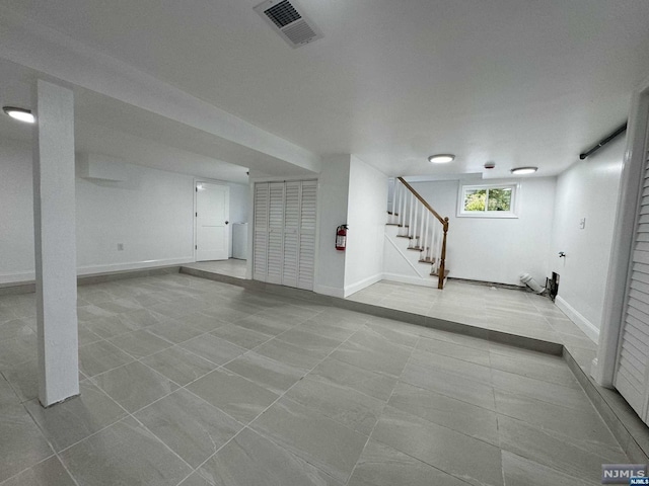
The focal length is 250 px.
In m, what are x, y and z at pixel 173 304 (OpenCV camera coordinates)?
(-2.22, 0.91, 3.66)

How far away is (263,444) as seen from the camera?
1392 millimetres

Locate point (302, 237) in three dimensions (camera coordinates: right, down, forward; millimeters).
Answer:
(-377, -96, 4277)

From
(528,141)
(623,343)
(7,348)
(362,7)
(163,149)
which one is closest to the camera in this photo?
(362,7)

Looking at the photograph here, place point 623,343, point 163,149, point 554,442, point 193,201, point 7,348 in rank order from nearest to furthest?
point 554,442, point 623,343, point 7,348, point 163,149, point 193,201

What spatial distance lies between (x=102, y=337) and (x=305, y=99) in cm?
309

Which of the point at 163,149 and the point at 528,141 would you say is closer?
the point at 528,141

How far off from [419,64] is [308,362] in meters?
2.46

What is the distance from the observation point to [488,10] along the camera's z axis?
1.20m

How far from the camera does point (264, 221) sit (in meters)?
4.66

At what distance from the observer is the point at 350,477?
123cm

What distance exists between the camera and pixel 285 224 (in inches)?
174

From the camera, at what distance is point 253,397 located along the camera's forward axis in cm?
177

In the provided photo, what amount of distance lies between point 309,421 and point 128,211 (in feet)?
18.8

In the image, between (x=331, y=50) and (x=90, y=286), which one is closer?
(x=331, y=50)

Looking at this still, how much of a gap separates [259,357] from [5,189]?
4890 mm

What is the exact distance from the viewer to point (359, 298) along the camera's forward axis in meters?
3.88

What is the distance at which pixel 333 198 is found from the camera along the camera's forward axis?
394 centimetres

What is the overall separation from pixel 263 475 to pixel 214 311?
2.54m

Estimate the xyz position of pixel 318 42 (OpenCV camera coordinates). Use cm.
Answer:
(-3, -118, 145)

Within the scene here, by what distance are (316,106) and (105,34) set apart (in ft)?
4.79

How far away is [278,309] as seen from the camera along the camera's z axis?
364 cm

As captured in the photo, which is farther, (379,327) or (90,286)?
(90,286)
